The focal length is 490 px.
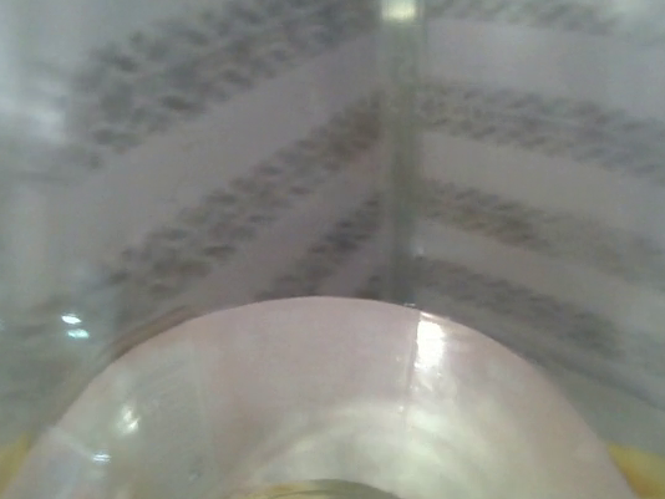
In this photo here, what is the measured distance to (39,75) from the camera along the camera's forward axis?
0.898ft

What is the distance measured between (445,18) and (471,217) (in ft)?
0.818

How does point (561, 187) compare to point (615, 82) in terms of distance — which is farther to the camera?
point (561, 187)

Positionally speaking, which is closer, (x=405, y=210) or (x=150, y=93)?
(x=150, y=93)

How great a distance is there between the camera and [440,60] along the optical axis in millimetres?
566

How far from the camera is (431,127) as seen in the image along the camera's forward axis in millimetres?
618

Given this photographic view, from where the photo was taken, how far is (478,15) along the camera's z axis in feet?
1.694

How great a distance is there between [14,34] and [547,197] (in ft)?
1.763

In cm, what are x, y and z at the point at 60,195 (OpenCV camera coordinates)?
(-17.2, -3.4, 30.4)

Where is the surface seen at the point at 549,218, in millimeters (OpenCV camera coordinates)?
(261, -38, 594)

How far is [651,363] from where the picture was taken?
2.025 ft

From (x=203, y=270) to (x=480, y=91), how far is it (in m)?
0.367

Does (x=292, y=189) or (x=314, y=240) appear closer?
(x=292, y=189)

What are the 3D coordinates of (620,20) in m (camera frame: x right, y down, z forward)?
(0.265, -0.210, 0.451)

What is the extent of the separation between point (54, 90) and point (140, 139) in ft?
0.213

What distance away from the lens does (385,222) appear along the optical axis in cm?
69.7

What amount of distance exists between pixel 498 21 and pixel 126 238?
1.394ft

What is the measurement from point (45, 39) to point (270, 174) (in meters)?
0.229

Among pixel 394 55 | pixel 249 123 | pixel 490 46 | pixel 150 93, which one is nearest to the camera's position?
pixel 150 93

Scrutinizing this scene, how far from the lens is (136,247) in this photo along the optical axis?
0.362 meters

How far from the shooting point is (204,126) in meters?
0.381

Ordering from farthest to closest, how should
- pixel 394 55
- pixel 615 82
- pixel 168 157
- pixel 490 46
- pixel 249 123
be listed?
pixel 394 55
pixel 490 46
pixel 615 82
pixel 249 123
pixel 168 157

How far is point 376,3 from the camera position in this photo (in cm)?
52.2
